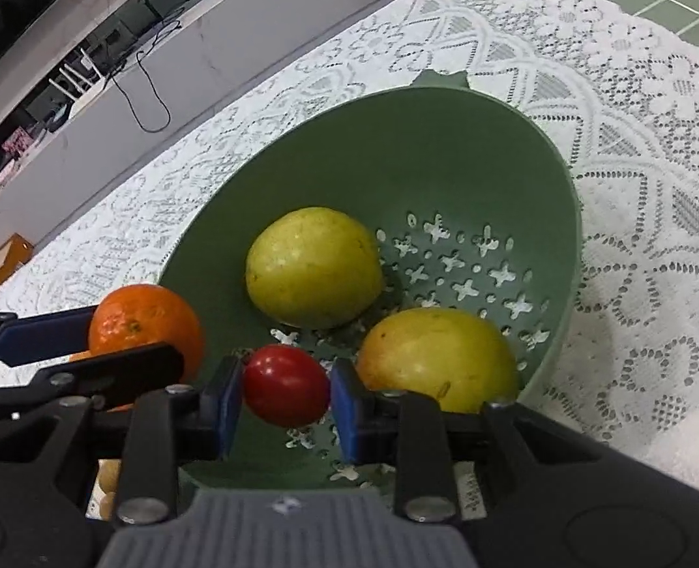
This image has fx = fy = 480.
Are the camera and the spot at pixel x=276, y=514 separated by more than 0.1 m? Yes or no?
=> No
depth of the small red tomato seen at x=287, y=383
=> The distance between the lens and the small red tomato seen at x=287, y=383 is 0.137 m.
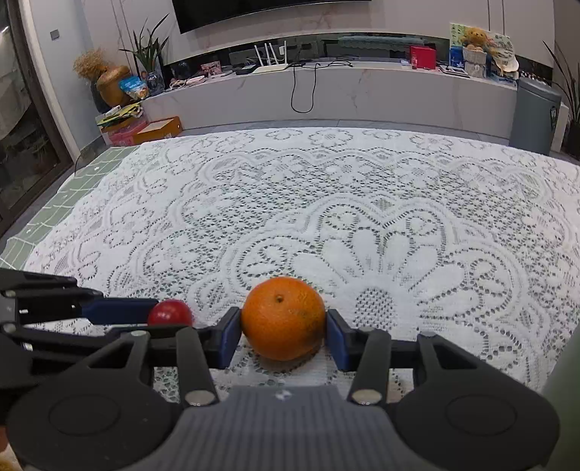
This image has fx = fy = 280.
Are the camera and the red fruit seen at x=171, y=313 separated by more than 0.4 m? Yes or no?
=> No
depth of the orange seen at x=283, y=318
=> The distance between the lens and the orange seen at x=283, y=318 is 0.127 m.
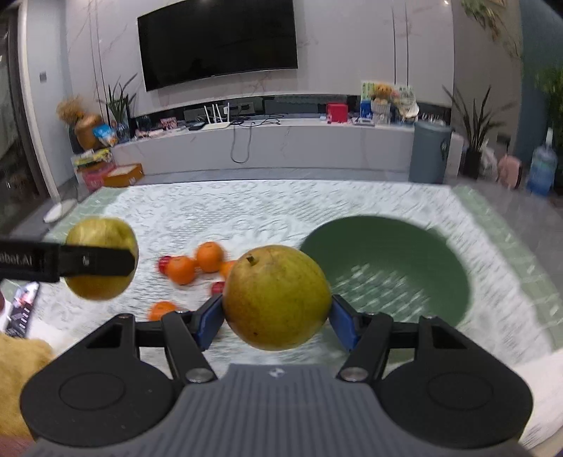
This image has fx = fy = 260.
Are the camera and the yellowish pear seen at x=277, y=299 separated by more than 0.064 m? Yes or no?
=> Yes
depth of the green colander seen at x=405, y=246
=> The distance between the lens and the green colander seen at x=405, y=246 is 0.326 m.
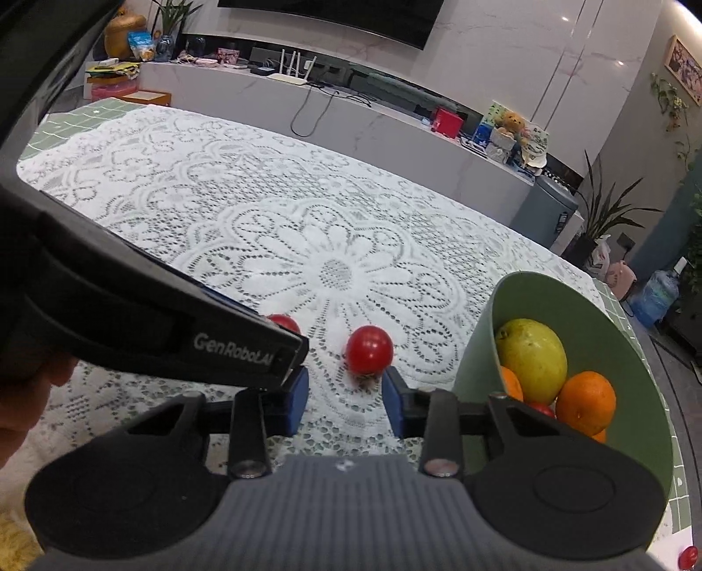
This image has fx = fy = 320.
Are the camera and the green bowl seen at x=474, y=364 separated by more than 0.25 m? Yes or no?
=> No
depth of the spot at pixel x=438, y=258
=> The distance between the lens and the spot at pixel x=438, y=258 is 0.347 m.
